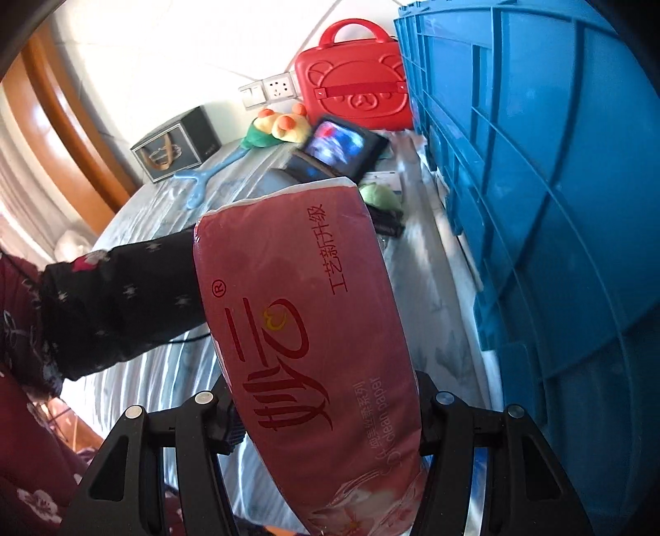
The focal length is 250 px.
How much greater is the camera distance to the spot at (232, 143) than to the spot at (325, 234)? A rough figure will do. 24 in.
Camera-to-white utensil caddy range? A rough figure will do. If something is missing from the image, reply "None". None
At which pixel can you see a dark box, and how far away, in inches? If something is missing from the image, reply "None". (173, 144), 23 in
